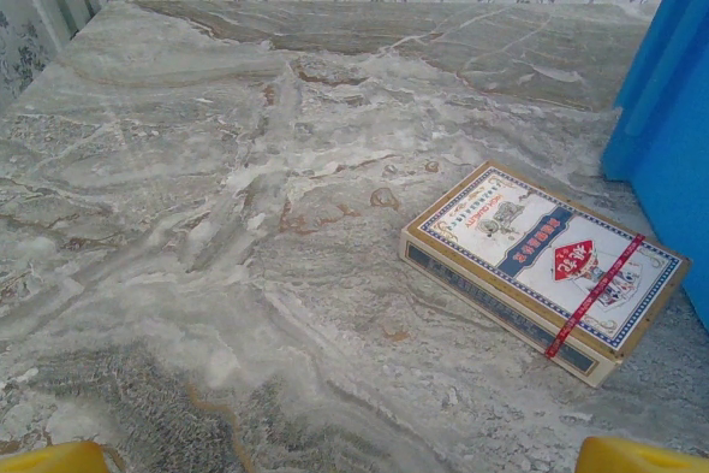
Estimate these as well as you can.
Query: For a robot that picked up the small white card box at <547, 267>, which way would it carry it to reach the bins at <673, 108>, left or right in the frame?
[a] right
[b] left
Result: [a] right
Query: Choose down or up: on screen, which way is the small white card box at <547, 267> from the bins at <673, 108>?
[a] up
[b] down
Result: [b] down
